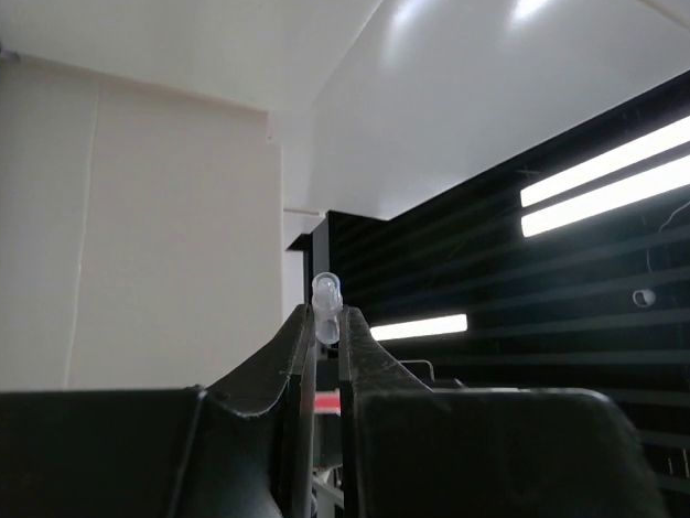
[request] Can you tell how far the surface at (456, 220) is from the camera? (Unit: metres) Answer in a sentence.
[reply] In camera coordinates, the surface at (456, 220) has a depth of 2.88 m.
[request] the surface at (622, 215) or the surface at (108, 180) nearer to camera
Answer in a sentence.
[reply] Of the surface at (108, 180) and the surface at (622, 215), the one nearer the lens is the surface at (108, 180).
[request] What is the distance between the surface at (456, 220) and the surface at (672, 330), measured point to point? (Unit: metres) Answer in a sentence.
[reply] In the real scene, the surface at (456, 220) and the surface at (672, 330) are separated by 1.42 m, point to point.
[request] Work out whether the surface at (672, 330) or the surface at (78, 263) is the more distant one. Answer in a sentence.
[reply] Of the pair the surface at (672, 330) and the surface at (78, 263), the one farther out is the surface at (672, 330).
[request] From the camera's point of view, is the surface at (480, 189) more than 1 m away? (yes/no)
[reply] Yes
